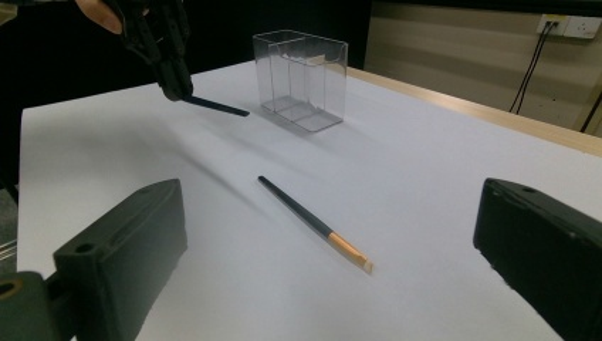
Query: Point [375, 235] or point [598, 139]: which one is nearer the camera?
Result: point [375, 235]
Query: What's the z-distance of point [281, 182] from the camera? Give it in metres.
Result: 0.310 m
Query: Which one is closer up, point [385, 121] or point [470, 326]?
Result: point [470, 326]
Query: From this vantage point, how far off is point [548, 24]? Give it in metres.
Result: 1.132 m
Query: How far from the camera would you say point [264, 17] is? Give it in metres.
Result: 1.068 m
